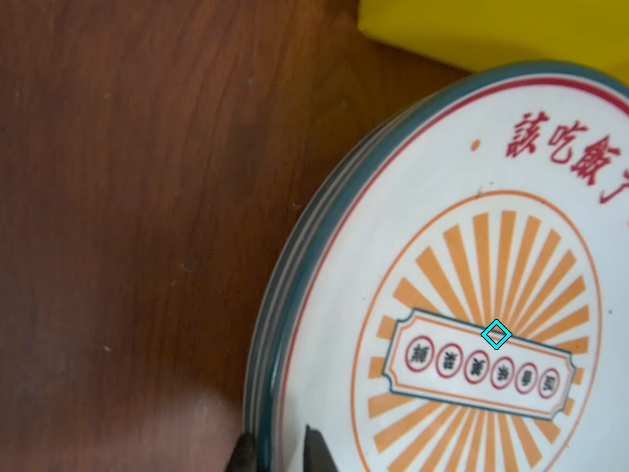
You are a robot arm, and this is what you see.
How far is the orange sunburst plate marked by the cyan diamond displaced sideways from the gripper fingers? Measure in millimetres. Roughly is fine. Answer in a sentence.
The horizontal offset in the image from the tool tip to the orange sunburst plate marked by the cyan diamond is 90 millimetres right.
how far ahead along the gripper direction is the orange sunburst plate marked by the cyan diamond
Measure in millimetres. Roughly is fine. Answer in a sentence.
In the gripper's forward direction, the gap from the tips to the orange sunburst plate marked by the cyan diamond measures 52 millimetres.
